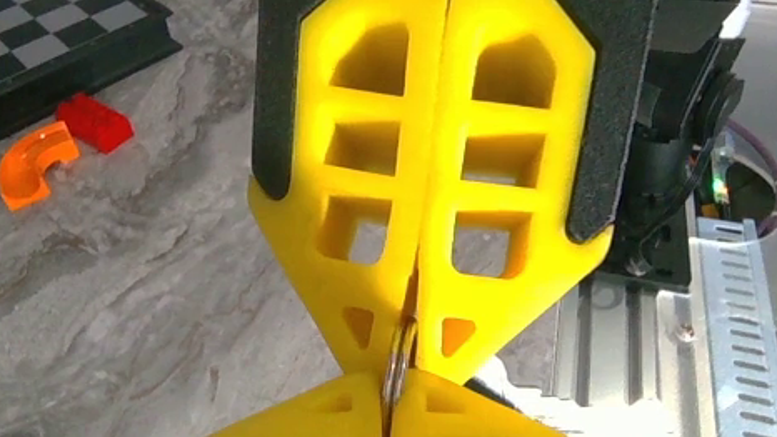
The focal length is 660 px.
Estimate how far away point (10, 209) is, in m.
0.50
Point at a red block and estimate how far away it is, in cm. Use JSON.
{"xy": [92, 120], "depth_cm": 54.7}
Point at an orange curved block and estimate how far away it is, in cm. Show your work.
Pixel: (49, 145)
Endpoints: (1, 190), (74, 141)
Span in the image = √((74 − 1)² + (190 − 141)²) = 88 px
Actual span ≈ 6.7 cm
Distance from the camera = focal length × actual span ÷ span in the image = 660 × 6.7 ÷ 88 = 50.2 cm
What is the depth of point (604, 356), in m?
0.39
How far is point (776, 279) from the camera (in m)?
0.43
